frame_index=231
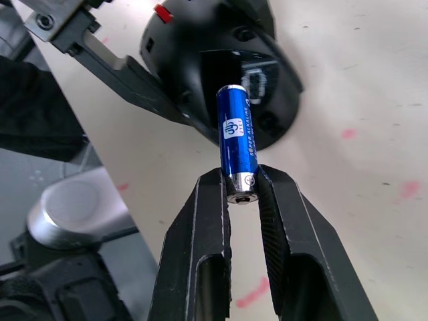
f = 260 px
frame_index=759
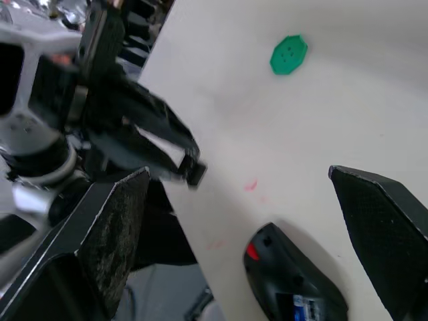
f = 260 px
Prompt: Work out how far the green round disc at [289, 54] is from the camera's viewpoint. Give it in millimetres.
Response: 287

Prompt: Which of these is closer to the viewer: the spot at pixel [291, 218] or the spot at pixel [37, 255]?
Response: spot at pixel [37, 255]

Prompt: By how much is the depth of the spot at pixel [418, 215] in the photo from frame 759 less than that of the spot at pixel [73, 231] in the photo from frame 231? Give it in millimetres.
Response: 245

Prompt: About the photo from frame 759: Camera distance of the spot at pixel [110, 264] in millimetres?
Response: 66

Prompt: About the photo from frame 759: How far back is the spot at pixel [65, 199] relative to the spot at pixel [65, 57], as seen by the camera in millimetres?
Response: 177

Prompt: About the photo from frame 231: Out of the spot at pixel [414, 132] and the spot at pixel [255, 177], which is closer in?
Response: spot at pixel [255, 177]

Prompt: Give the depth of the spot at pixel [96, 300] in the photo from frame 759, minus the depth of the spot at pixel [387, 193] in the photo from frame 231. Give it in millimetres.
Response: -55

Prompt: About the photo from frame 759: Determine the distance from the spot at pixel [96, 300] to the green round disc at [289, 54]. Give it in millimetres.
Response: 292

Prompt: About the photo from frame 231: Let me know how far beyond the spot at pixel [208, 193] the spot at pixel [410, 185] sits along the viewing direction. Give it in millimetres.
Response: 34

